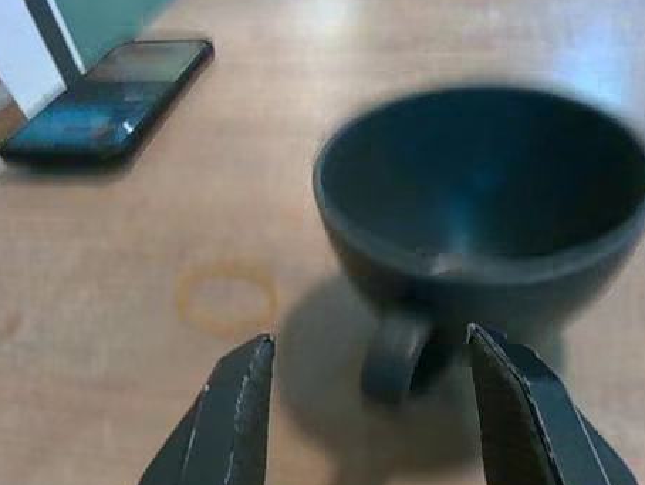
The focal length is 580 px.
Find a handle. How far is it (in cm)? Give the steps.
Location: (402, 360)
Endpoints: (385, 404), (423, 316)
Span in pixels = √((423 - 385)² + (404 - 316)²) = 96 px
Actual span ≈ 2.4 cm
Distance = focal length × actual span / span in pixels = 580 × 2.4 / 96 = 14.5 cm
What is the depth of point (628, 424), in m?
0.17
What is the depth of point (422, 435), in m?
0.18
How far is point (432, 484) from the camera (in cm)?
16.6
